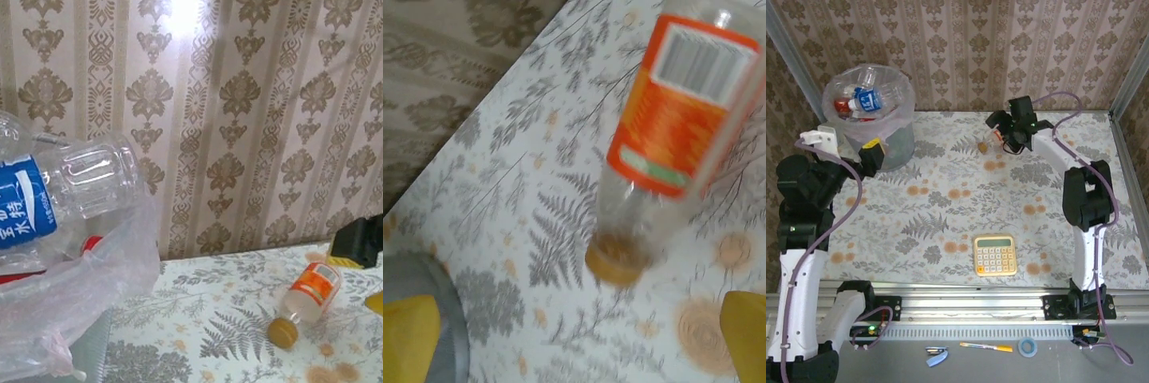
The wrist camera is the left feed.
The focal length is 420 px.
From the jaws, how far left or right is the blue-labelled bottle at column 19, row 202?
10.1 cm to the left.
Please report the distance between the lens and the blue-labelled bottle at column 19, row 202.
Around 28.9 cm.
